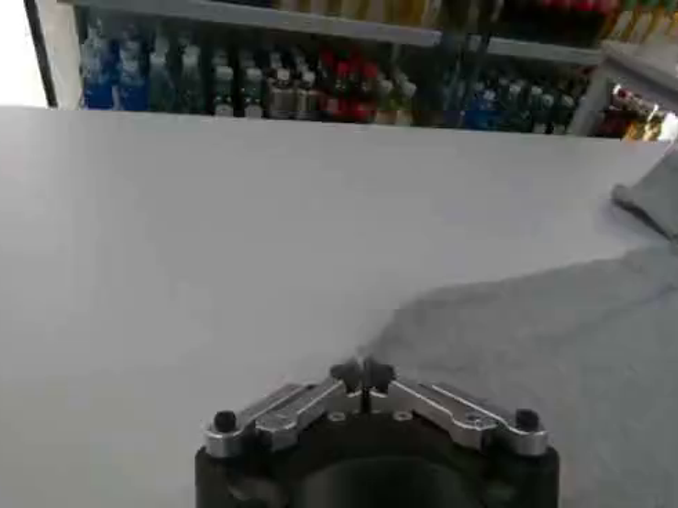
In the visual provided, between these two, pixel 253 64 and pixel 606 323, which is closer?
pixel 606 323

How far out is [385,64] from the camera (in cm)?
134.5

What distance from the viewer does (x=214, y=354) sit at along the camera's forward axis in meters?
0.23

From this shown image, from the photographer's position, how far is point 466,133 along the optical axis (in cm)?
50.8

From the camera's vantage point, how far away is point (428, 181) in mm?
405

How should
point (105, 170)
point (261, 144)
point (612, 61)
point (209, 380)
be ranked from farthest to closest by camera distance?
point (612, 61) > point (261, 144) > point (105, 170) > point (209, 380)

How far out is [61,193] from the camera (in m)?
0.30

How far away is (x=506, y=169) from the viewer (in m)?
0.45

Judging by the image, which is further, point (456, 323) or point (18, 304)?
point (456, 323)

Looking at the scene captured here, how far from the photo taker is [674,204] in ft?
1.47

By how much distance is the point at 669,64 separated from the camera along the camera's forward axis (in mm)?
1072

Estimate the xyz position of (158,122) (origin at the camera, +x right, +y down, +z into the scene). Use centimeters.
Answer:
(-15.8, -11.5, 39.7)

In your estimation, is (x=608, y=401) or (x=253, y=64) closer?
(x=608, y=401)

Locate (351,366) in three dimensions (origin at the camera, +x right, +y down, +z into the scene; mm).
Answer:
(6, 55, 221)

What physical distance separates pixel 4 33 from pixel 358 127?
1564 mm

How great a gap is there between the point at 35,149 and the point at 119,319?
190 millimetres

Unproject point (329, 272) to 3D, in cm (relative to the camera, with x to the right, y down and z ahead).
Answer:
(-0.6, 1.2, 29.0)

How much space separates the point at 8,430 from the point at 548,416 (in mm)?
246

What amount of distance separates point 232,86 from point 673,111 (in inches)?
40.70

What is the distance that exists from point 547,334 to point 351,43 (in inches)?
47.57

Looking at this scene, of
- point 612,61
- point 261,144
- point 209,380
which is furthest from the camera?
point 612,61

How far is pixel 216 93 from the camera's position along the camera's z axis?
1130mm

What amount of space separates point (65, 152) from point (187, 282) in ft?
0.56
